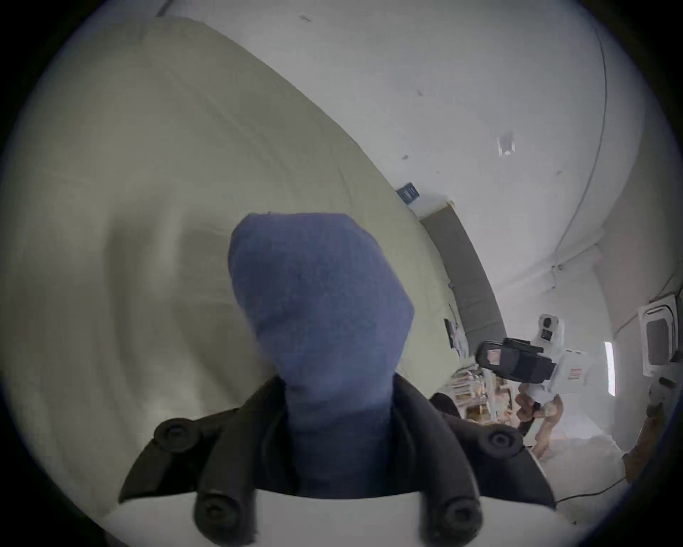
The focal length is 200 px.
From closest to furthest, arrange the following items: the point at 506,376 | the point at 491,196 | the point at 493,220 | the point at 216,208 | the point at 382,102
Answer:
1. the point at 216,208
2. the point at 506,376
3. the point at 382,102
4. the point at 491,196
5. the point at 493,220

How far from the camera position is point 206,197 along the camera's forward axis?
0.149 metres

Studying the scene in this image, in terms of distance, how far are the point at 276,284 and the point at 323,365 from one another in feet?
0.113

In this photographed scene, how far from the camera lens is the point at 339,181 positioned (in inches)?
16.84

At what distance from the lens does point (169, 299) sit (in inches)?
4.03

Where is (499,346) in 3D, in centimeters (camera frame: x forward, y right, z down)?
(19.2, 19.8, 9.0)

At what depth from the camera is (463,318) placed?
1156 millimetres

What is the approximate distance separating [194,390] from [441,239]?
1597mm

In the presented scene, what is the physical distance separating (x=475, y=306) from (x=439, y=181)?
94.0 centimetres

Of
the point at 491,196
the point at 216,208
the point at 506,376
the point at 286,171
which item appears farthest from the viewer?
the point at 491,196

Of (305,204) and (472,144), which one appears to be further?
(472,144)

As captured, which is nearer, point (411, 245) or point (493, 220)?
point (411, 245)

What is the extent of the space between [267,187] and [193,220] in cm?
11.2

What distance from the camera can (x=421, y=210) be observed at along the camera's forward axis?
5.237ft

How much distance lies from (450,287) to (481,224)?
1.206 metres

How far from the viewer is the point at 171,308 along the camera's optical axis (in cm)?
10.2

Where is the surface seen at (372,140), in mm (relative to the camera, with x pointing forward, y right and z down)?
(985, 179, -772)

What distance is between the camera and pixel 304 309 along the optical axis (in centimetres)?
7.1

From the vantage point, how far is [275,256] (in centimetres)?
7.4

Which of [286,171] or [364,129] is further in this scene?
[364,129]

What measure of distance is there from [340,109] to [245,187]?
95.5cm

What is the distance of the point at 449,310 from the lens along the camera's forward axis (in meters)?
1.056

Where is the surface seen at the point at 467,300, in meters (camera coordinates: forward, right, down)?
(1.174, 0.841, 0.176)
